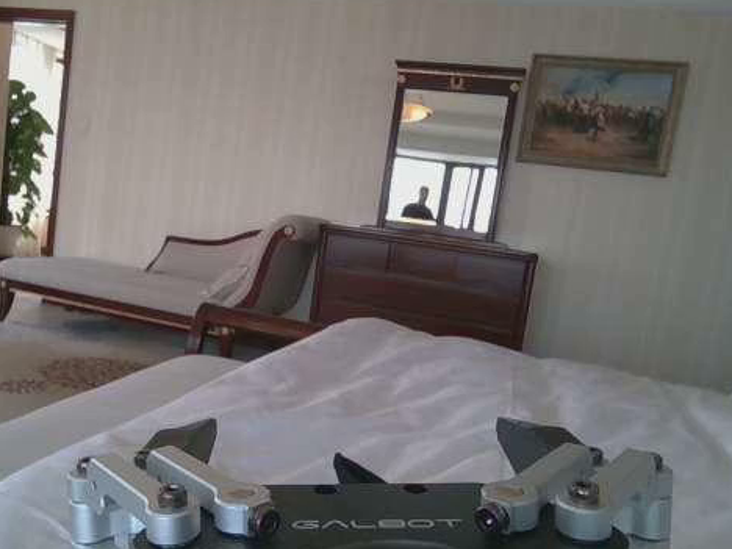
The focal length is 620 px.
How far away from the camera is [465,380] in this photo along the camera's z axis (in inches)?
49.07

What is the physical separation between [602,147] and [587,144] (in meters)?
0.082

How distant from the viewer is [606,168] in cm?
346.2

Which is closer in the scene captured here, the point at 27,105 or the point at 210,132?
the point at 210,132

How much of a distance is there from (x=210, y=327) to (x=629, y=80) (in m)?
2.688

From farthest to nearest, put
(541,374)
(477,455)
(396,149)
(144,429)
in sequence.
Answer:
(396,149) > (541,374) > (477,455) > (144,429)

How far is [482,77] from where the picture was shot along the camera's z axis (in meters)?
3.499

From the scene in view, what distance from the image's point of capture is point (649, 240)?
3441 mm

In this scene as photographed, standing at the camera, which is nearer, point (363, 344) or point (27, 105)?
point (363, 344)

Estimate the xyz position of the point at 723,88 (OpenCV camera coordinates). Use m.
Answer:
(1.847, -0.965, 3.336)

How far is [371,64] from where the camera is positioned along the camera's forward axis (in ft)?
12.114

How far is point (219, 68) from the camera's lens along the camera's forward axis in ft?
12.718

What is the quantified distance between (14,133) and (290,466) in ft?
17.331

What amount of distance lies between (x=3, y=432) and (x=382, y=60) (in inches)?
122.99

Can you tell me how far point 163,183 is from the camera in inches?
157.19

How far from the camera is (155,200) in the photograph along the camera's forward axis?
13.150ft

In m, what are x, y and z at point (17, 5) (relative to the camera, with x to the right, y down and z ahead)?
(-2.402, -1.861, 4.121)

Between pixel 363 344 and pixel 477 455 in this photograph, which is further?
pixel 363 344

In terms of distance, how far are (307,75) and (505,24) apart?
117.8cm

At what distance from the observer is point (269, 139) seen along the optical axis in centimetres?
383.8

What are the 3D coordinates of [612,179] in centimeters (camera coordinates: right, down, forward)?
(133.6, -51.9, 346.4)

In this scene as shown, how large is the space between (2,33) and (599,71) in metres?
4.111

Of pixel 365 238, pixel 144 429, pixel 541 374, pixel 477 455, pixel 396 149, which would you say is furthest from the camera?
pixel 396 149
